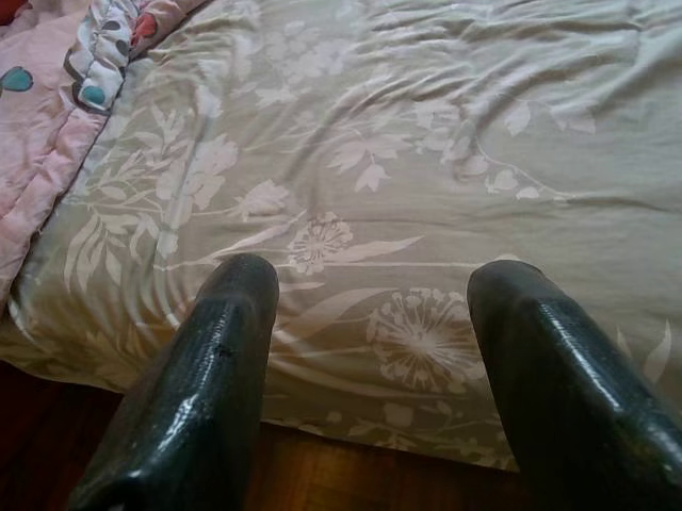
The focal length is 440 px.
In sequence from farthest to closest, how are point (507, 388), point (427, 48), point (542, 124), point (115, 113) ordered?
point (115, 113) > point (427, 48) > point (542, 124) > point (507, 388)

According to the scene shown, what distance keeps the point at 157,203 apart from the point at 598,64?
0.439m

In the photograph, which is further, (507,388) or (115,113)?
(115,113)

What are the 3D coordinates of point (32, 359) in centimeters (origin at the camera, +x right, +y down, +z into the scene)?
(-36.4, 12.6, 50.7)

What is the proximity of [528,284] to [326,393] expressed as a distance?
0.305 metres

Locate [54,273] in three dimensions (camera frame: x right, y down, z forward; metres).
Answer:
(-0.298, 0.021, 0.447)

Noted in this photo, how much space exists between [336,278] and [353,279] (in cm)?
1.5

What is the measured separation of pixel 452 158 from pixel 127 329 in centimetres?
33.8

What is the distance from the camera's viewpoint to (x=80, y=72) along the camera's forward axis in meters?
0.561

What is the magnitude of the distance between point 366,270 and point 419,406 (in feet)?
0.383

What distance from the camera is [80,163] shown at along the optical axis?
521 millimetres

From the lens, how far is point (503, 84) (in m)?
0.391

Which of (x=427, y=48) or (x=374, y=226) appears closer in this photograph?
(x=374, y=226)

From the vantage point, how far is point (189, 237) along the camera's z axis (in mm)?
410

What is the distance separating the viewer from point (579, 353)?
0.062 metres

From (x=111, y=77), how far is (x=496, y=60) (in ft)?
1.602

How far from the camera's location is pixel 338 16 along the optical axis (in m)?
0.533

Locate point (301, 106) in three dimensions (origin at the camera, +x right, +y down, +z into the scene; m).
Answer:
(-0.041, -0.158, 0.462)

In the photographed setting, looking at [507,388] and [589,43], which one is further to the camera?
[589,43]

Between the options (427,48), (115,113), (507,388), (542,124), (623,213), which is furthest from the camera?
(115,113)

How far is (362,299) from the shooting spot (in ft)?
1.087

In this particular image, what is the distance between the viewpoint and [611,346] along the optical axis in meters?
0.063

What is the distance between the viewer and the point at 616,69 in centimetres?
36.1
